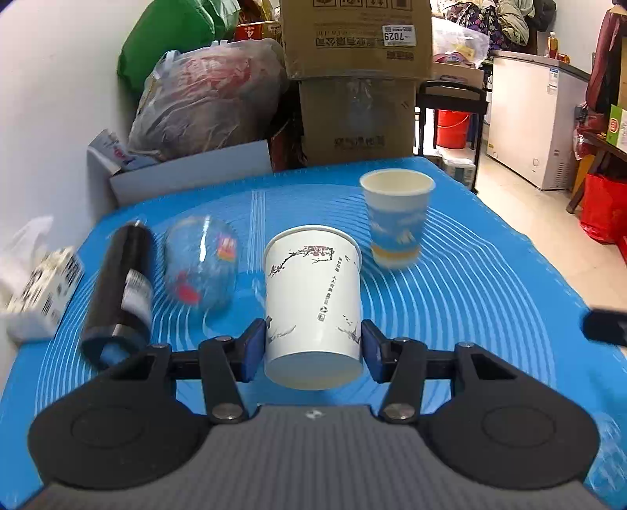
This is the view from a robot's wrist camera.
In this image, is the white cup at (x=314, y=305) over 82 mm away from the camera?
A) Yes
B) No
A) Yes
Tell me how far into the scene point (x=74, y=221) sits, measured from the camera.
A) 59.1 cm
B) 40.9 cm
B) 40.9 cm
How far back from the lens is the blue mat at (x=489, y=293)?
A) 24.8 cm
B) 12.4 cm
A) 24.8 cm
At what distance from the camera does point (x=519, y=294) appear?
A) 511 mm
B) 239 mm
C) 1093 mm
B) 239 mm
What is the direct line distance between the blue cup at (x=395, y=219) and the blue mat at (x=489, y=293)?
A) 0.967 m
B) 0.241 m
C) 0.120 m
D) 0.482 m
C) 0.120 m
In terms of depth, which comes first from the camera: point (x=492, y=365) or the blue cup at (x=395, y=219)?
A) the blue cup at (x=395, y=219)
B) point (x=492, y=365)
B) point (x=492, y=365)
